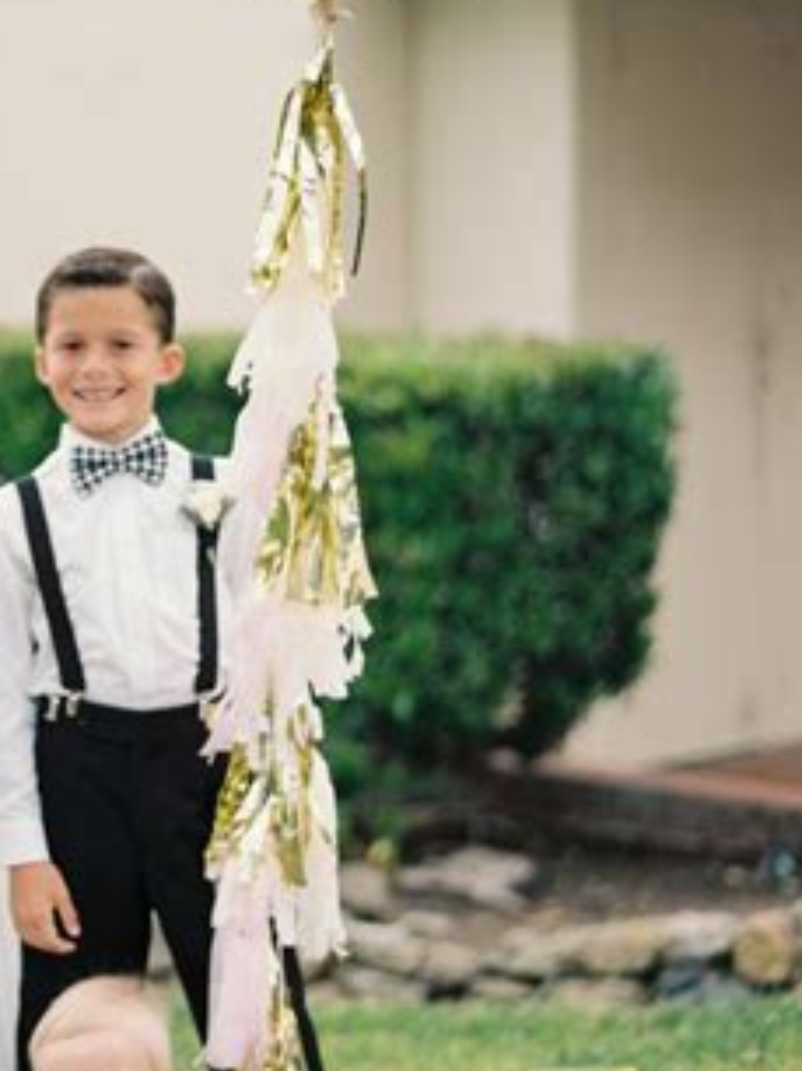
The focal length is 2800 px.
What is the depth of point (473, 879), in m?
7.973
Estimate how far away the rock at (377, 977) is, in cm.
717.2
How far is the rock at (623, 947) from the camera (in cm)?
689.8
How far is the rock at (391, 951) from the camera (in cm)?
722.7
